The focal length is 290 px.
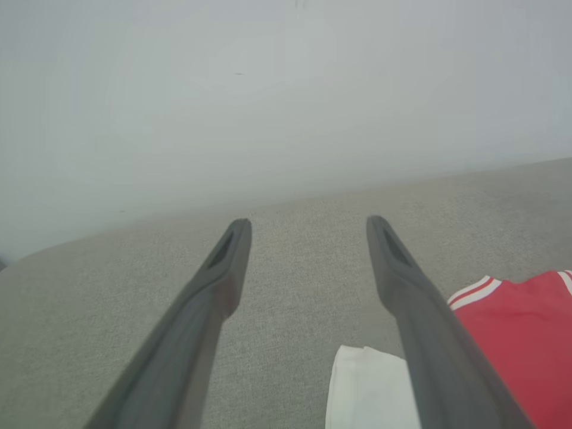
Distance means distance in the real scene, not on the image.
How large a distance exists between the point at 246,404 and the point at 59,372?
17.9 cm

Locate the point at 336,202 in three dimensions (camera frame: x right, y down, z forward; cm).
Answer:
(7.6, -1.9, 43.8)

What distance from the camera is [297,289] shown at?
314 mm

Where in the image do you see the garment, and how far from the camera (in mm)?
(549,358), 215 mm

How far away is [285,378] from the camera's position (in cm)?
24.7

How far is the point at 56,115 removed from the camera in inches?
18.65

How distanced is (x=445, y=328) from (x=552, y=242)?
389 millimetres

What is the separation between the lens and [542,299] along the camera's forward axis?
256 mm

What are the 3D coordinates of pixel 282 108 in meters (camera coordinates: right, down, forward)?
(-0.006, -0.184, 0.505)

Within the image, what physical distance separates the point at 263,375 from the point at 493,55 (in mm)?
638

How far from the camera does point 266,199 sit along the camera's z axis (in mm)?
620

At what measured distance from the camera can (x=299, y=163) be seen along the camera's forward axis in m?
0.58

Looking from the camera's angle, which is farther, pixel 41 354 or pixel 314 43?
pixel 314 43

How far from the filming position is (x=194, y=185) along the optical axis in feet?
1.91

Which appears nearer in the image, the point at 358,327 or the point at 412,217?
the point at 358,327

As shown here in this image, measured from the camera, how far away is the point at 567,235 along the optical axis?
323mm

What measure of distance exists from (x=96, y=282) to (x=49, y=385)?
11.9 cm
